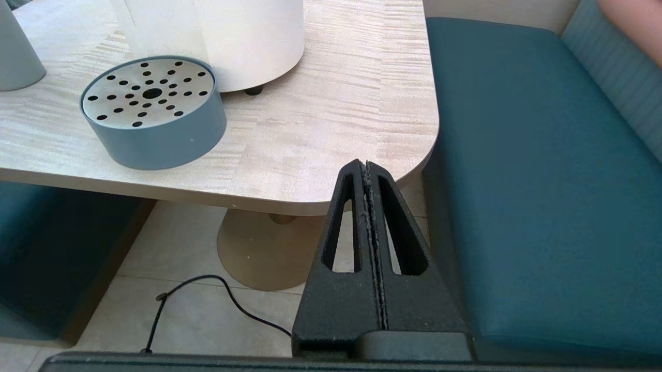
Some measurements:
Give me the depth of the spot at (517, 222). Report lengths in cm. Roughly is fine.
66cm.
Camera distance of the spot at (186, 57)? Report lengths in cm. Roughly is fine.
35cm.
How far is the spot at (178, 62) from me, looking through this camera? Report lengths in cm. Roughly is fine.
35cm.
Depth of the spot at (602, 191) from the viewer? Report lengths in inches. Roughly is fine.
28in.
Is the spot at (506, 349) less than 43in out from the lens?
Yes.
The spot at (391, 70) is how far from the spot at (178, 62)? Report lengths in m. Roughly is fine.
0.26m.
